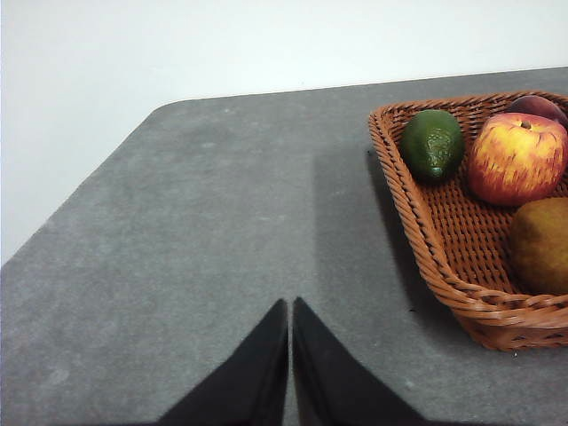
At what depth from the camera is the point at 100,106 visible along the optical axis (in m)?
0.729

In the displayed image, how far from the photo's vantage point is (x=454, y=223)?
32.4cm

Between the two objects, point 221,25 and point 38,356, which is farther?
point 221,25

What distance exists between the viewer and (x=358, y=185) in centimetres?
41.0

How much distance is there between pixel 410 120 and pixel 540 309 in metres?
0.240

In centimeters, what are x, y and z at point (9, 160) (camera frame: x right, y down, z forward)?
(-54.4, -10.3, 78.2)

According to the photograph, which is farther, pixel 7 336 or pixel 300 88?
pixel 300 88

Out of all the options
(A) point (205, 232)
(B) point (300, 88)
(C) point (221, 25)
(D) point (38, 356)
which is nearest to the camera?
(D) point (38, 356)

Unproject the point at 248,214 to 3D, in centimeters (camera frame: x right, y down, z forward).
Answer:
(-4.0, 0.1, 38.4)

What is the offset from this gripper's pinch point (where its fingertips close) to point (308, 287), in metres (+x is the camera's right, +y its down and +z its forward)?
(0.012, 0.025, 0.170)

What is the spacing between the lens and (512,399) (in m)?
0.211

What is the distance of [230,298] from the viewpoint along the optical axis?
0.957 ft

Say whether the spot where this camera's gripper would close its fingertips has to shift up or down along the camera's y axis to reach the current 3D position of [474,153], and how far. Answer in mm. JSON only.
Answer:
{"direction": "up", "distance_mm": 78}

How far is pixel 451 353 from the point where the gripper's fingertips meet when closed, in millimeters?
156

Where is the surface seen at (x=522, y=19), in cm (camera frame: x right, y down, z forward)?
(36.6, -30.8, 63.8)

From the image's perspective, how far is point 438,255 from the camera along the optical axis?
21.8 cm

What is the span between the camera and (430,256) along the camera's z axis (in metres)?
0.220

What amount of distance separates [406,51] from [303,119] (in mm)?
228

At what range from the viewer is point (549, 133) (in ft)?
0.976

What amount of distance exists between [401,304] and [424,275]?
2.49 inches

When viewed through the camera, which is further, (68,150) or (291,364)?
(68,150)

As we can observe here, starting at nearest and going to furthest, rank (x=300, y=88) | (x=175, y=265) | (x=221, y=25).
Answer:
1. (x=175, y=265)
2. (x=221, y=25)
3. (x=300, y=88)

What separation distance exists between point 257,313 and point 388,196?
181 millimetres

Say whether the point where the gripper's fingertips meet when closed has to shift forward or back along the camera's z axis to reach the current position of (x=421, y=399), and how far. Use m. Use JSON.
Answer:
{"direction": "forward", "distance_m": 0.092}

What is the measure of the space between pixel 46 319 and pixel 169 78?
51.3 centimetres

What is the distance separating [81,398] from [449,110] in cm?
39.4

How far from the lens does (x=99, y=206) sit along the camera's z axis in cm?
42.1
